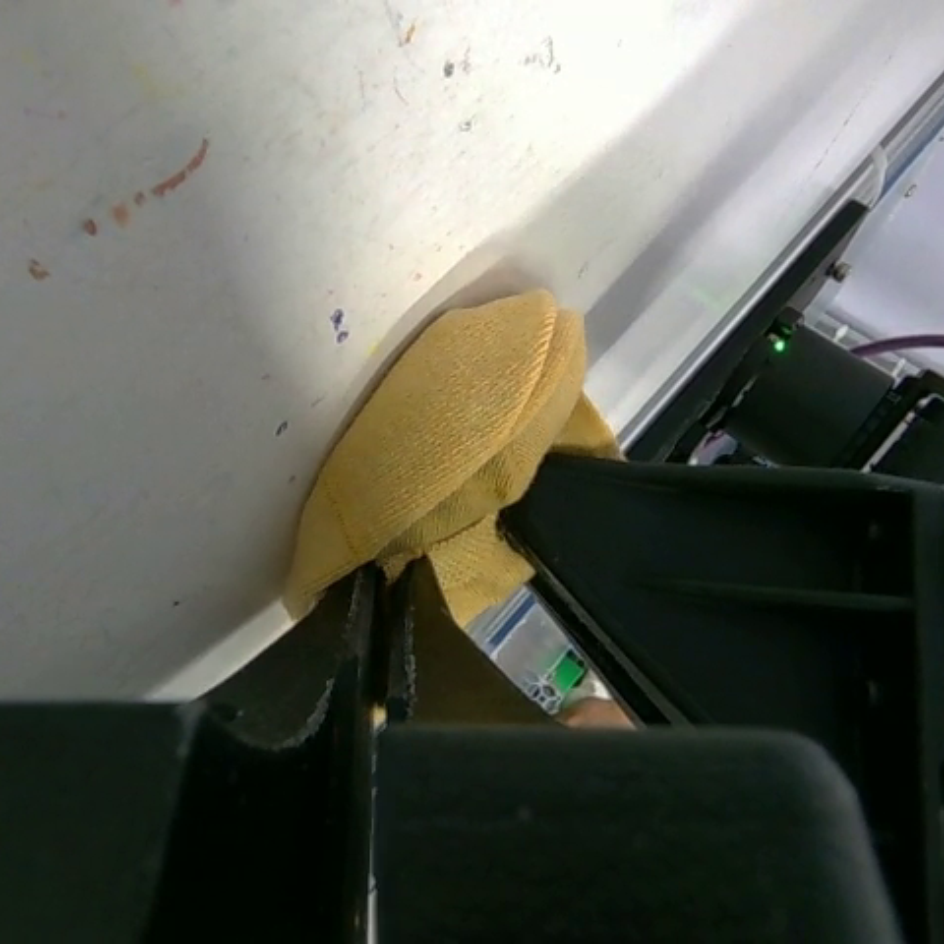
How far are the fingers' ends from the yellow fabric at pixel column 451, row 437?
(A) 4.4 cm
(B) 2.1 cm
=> (A)
